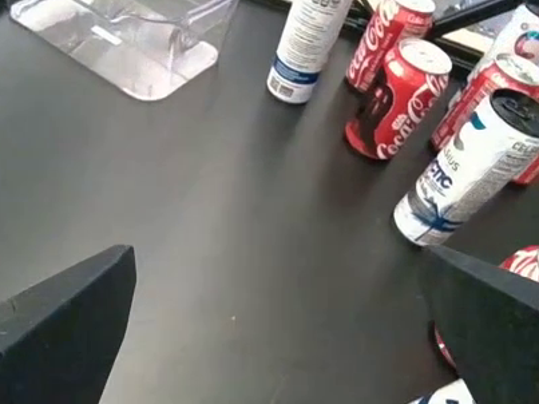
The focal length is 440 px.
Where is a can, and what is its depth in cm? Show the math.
Pixel: (471, 158)
Edge pixels: (408, 241), (535, 99)
Size in pixels = √((535 − 408)² + (241 − 99)²) = 191 px
True size ≈ 16.2 cm
Distance = focal length × true size ÷ size in pixels = 440 × 16.2 ÷ 191 = 37.3 cm
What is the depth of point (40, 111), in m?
0.43
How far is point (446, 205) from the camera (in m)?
0.38
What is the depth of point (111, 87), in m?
0.47
